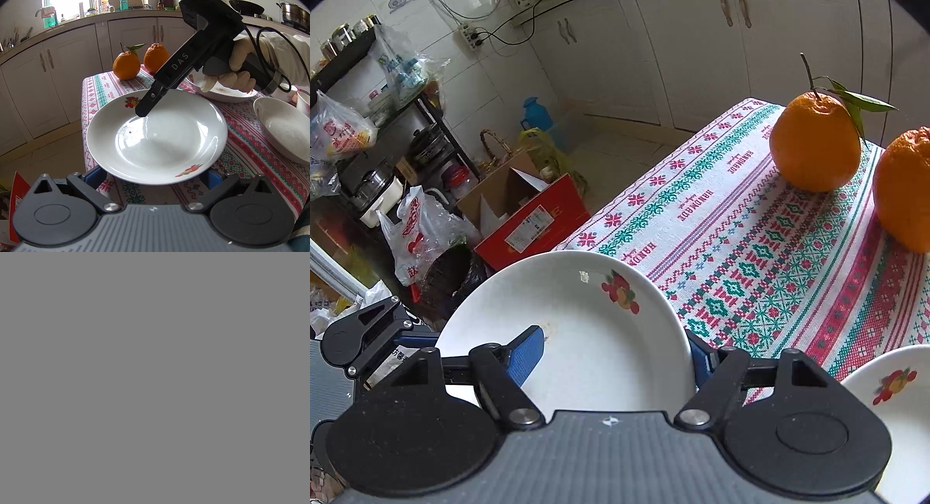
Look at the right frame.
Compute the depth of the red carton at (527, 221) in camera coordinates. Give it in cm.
About 70.6 cm
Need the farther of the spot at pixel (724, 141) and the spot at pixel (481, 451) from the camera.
The spot at pixel (724, 141)
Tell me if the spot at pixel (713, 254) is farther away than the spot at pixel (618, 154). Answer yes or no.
No
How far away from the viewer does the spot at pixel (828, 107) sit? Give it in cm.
About 13.6 cm
